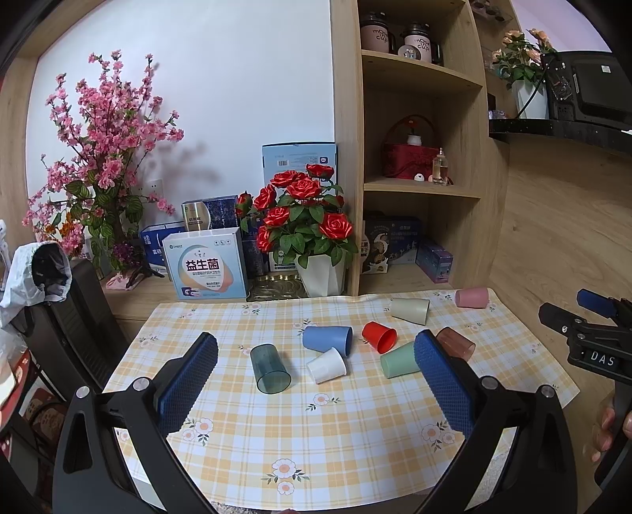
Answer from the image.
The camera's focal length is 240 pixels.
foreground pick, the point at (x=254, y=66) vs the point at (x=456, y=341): The point at (x=456, y=341)
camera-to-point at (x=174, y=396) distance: 2.7 inches
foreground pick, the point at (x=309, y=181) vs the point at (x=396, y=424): The point at (x=396, y=424)
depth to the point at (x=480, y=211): 25.8 inches
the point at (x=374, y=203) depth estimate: 39.2 inches
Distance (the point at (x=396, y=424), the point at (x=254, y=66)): 48.2 inches
